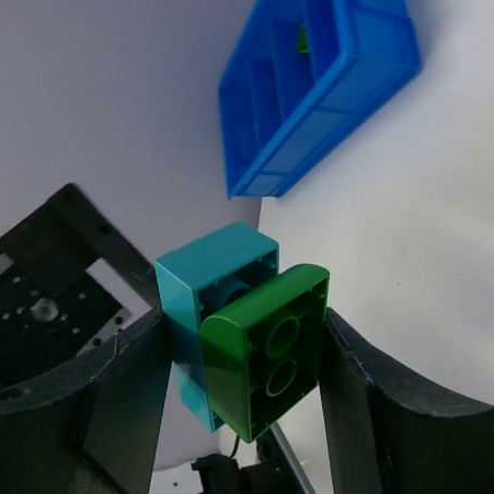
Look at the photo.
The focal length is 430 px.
Is the green lego at column 263, row 340 under 2cm across? True or false? False
Would you say the blue bin at column 299, row 81 is closer to the viewer than the green lego at column 263, row 340, or farther from the viewer? Farther
